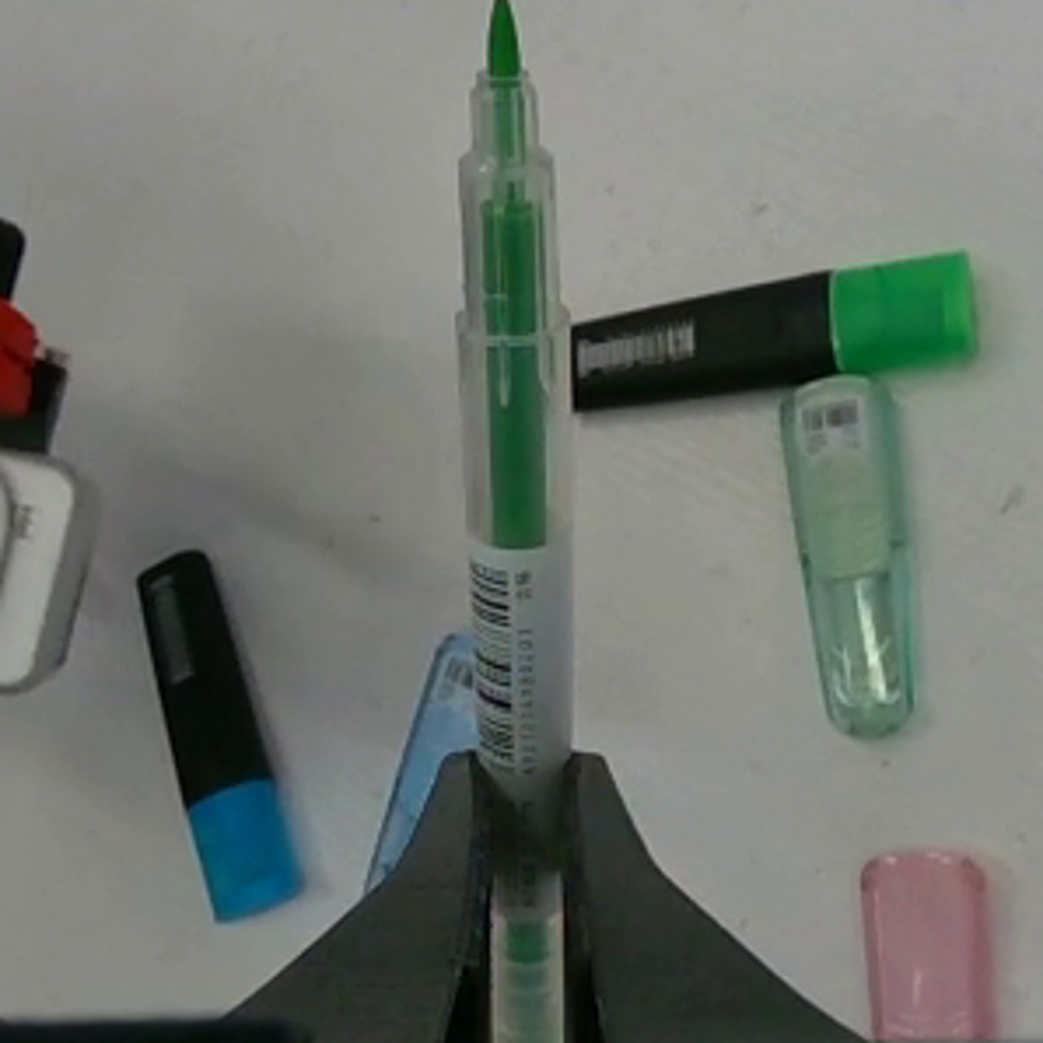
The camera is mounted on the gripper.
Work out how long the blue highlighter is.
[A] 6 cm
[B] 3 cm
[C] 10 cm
C
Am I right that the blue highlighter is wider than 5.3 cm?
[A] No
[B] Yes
A
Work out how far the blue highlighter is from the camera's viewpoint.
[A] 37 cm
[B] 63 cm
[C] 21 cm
A
